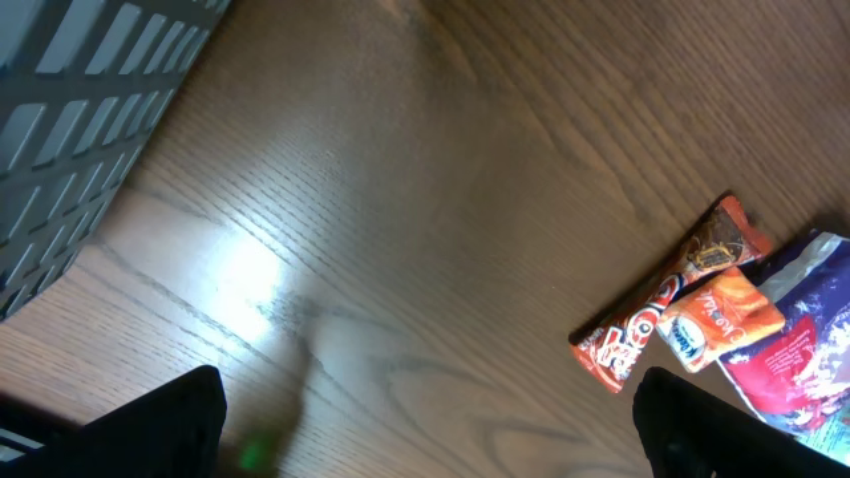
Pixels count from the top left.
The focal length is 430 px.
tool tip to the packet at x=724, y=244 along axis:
8.6 inches
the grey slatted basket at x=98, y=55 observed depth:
5.4 inches
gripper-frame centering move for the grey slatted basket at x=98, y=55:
4.1 inches to the left and 2.6 inches up
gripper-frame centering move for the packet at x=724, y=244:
8.8 inches to the right and 2.9 inches down
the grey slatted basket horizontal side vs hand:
left
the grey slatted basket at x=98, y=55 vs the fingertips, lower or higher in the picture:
higher
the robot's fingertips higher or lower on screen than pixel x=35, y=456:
higher
